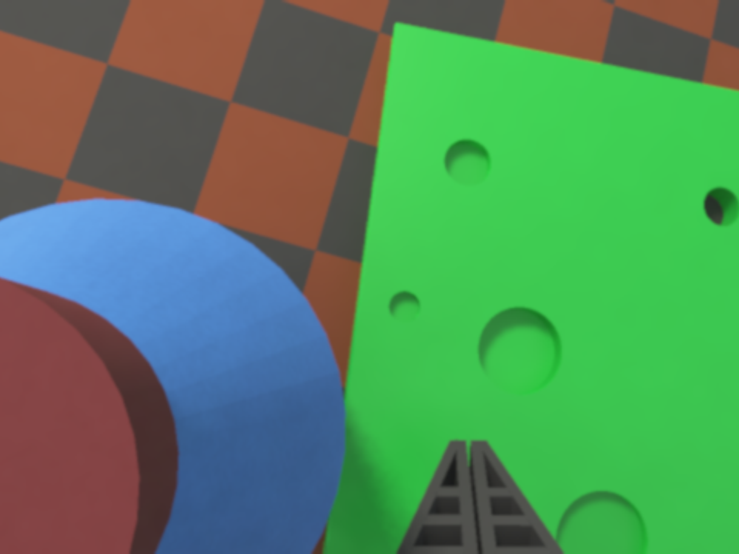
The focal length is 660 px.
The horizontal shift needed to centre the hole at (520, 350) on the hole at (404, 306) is 36 millimetres.
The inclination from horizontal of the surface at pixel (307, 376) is 60°.
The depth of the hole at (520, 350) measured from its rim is 6 millimetres.
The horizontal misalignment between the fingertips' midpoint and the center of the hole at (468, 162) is 81 millimetres.
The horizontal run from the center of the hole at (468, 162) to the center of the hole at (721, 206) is 82 millimetres.
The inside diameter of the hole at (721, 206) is 13 millimetres.
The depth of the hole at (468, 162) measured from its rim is 4 millimetres.
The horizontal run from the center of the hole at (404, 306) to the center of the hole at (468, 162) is 47 millimetres.
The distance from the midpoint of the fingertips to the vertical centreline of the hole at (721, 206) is 113 millimetres.
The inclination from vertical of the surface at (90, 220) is 31°.
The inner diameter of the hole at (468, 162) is 14 millimetres.
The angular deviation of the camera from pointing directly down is 9°.
